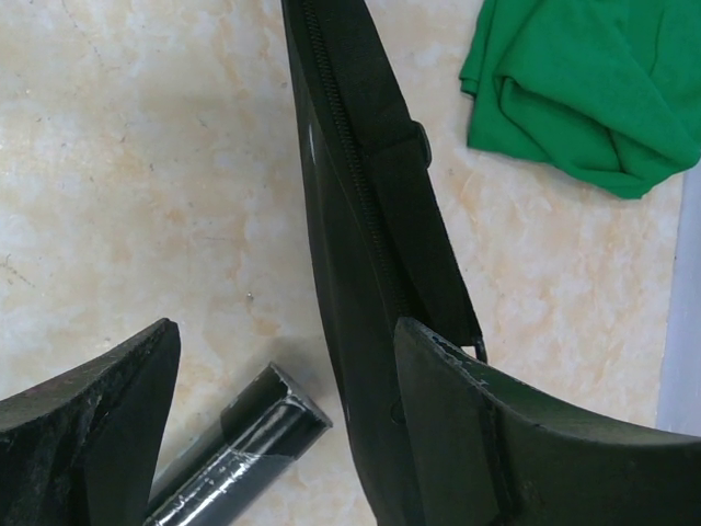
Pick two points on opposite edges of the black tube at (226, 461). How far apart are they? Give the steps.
Actual size ≈ 5.8 cm
Endpoints: (201, 436), (258, 493)
Size in the image = √((258 − 201)² + (493 − 436)²) = 81 px
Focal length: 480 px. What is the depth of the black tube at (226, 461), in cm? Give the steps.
Depth = focal length × actual size ÷ size in the image = 480 × 5.8 ÷ 81 = 34.4 cm
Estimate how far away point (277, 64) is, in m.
0.359
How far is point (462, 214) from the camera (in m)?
0.414
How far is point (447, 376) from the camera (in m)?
0.101
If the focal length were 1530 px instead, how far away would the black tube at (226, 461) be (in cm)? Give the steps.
Depth = focal length × actual size ÷ size in the image = 1530 × 5.8 ÷ 81 = 109.6 cm
